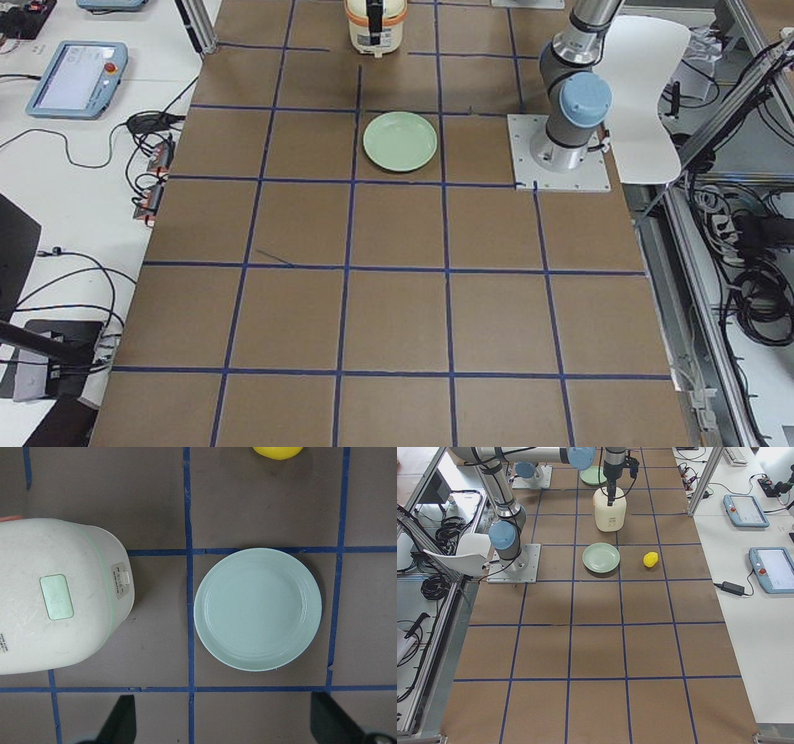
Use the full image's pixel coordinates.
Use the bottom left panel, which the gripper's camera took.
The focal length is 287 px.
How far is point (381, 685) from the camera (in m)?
0.500
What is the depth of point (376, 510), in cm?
44.2
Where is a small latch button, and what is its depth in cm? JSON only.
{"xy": [124, 578], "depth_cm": 38.6}
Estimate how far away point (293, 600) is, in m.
0.465
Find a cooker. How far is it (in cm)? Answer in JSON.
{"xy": [56, 596], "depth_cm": 28.6}
